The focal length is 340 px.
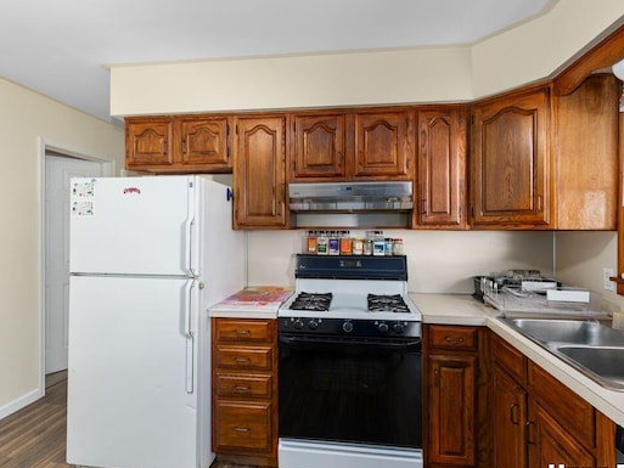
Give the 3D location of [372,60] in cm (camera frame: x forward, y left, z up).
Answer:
(226, -39, 113)

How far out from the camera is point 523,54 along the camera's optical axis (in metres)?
1.94

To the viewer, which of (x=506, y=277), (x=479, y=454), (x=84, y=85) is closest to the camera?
(x=479, y=454)

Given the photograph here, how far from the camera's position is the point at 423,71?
7.27 ft

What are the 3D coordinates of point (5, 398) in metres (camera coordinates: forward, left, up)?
(2.59, 2.34, -1.25)

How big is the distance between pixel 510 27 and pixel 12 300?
12.8 ft

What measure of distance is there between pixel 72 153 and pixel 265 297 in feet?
7.81

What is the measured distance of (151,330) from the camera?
6.40 feet

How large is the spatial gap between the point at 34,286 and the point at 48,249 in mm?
441

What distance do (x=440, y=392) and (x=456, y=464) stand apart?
0.42 meters

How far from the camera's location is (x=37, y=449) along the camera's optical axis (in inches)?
87.3

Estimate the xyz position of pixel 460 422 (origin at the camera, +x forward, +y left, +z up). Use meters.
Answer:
(1.92, -0.83, -1.05)

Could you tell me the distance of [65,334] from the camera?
3.30 meters

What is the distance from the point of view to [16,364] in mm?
2679

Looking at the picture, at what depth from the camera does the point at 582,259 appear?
6.85 ft

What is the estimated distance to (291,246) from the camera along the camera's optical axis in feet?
8.82

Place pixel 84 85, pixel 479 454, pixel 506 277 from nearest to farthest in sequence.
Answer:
pixel 479 454
pixel 506 277
pixel 84 85

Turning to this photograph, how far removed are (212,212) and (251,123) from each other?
0.73 metres

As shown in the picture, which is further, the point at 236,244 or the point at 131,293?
the point at 236,244

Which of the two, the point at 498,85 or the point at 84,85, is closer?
the point at 498,85

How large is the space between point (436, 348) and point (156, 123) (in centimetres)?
239

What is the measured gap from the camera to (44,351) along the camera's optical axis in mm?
2945

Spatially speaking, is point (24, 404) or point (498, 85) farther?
point (24, 404)
